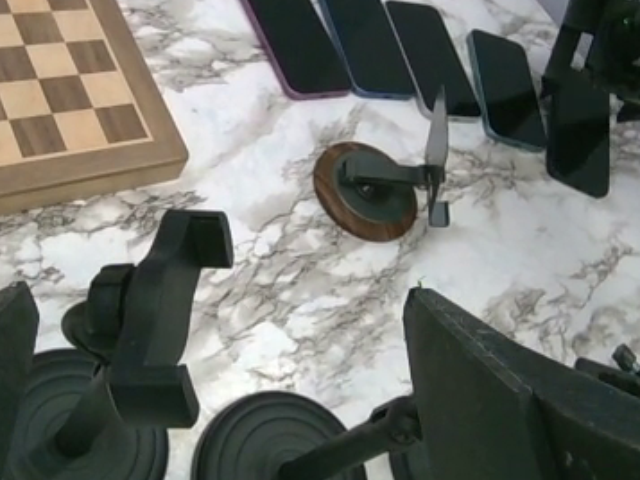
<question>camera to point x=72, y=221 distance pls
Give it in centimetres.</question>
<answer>45.3</answer>
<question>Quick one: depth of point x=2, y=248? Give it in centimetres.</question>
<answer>42.2</answer>
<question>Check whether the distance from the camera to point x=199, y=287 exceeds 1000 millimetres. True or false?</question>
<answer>false</answer>
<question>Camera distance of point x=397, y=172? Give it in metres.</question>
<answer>0.573</answer>
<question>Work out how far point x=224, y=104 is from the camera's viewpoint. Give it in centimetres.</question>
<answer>56.4</answer>
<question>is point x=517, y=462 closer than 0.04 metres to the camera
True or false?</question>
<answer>false</answer>
